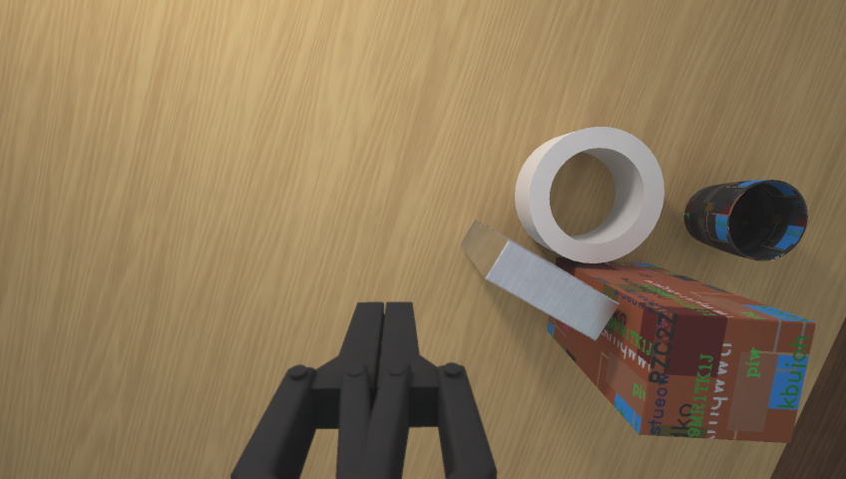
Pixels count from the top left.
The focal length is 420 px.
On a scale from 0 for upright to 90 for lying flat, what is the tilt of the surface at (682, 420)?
roughly 90°
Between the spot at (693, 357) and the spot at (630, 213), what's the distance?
roughly 15 centimetres
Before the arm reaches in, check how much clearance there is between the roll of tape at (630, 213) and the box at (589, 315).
roughly 1 centimetre
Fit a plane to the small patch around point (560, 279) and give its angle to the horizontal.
roughly 0°
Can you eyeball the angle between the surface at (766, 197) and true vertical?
roughly 5°
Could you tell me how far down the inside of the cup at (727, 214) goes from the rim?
roughly 6 centimetres
